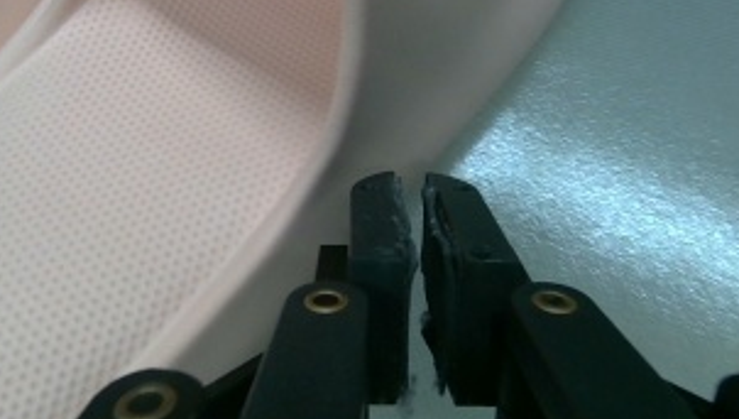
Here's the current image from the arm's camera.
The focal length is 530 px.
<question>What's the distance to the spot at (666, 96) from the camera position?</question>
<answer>About 17.4 centimetres.</answer>
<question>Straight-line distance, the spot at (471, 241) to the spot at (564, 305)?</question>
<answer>About 1.7 centimetres.</answer>
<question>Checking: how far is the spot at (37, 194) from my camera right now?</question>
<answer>About 16.6 centimetres.</answer>
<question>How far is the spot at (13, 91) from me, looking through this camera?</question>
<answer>About 18.1 centimetres.</answer>
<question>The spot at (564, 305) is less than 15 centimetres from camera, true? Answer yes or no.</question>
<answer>Yes.</answer>
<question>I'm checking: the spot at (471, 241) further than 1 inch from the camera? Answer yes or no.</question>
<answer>Yes.</answer>
